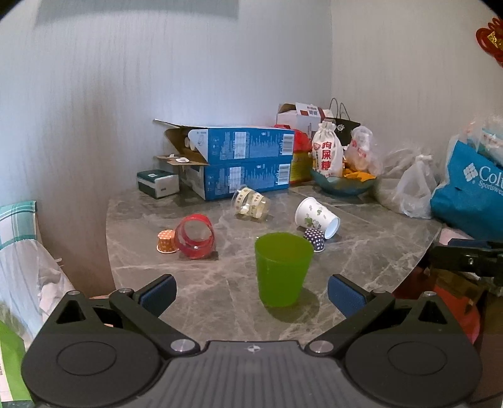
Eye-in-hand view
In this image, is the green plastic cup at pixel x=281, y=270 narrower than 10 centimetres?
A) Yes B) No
A
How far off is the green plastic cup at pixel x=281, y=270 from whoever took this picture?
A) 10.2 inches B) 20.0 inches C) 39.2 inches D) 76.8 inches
A
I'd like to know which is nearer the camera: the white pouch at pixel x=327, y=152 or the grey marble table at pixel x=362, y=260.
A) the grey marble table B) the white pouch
A
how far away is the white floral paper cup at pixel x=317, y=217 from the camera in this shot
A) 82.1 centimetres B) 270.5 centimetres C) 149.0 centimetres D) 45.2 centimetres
D
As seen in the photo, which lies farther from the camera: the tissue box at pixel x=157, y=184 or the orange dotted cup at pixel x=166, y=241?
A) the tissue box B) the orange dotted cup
A
